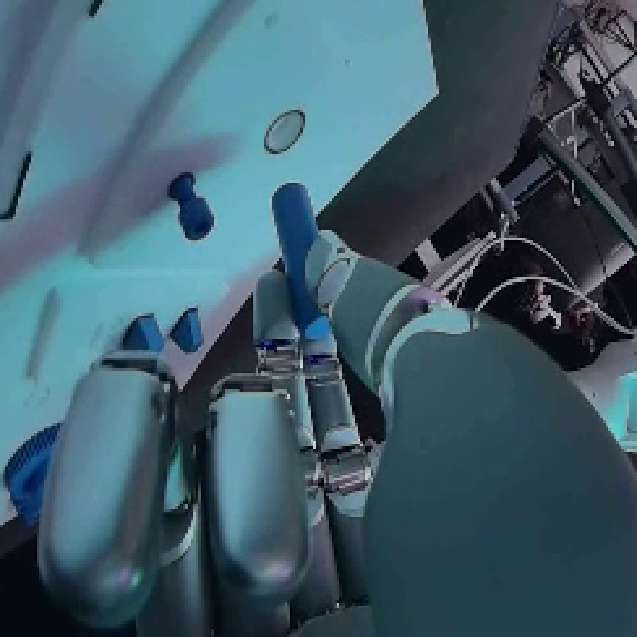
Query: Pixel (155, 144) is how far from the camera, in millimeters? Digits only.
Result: 121
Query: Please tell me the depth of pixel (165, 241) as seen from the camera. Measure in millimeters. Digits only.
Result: 166
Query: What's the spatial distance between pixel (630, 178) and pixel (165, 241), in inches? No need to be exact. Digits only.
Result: 29
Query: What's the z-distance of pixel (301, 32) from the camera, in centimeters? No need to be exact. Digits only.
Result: 13
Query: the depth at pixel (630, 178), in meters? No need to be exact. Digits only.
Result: 0.47
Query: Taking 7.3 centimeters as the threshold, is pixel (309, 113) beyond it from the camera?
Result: yes
